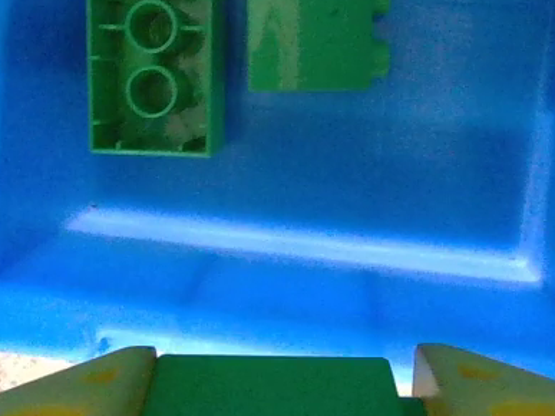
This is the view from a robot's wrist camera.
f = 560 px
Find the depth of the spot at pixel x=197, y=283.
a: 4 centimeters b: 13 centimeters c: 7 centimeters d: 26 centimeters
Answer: b
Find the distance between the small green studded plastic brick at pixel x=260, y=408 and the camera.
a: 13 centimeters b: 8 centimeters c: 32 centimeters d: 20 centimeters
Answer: b
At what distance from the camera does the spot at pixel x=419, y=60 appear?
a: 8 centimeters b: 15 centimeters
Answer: b
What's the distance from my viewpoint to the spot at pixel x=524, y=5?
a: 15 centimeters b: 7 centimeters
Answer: a
